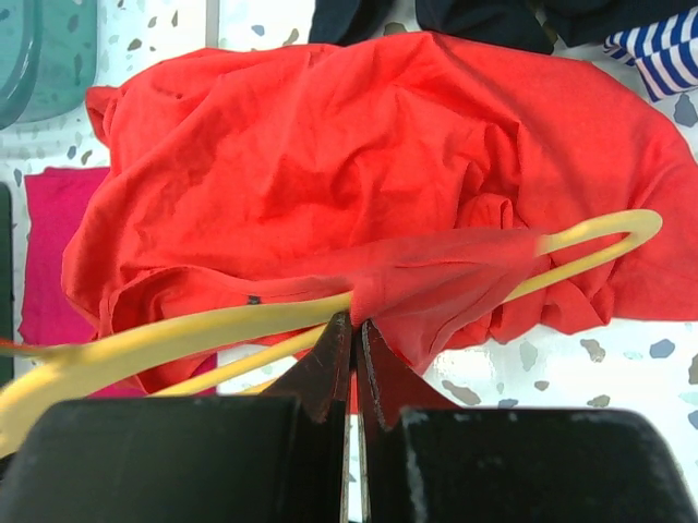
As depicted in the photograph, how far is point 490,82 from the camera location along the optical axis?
265 millimetres

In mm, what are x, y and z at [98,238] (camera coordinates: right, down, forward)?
(-224, -26, 368)

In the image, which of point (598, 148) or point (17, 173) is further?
point (17, 173)

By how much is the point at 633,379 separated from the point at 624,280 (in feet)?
0.252

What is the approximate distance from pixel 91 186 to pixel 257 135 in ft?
0.703

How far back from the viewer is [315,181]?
0.319 meters

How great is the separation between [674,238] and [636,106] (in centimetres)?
8.0

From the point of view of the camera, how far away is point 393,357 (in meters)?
0.098

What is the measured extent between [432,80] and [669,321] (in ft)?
0.738

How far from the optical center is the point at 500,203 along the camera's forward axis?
276 mm

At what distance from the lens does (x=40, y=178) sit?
43.6 cm

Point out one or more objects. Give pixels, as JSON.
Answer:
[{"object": "hanger", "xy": [219, 325]}]

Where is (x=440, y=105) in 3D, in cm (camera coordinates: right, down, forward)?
(5.4, -10.6, 27.9)

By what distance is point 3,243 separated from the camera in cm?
48.3

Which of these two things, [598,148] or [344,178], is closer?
[598,148]

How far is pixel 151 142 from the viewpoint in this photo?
0.350 metres

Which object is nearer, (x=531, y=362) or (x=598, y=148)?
(x=598, y=148)

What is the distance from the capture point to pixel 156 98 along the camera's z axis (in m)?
0.335
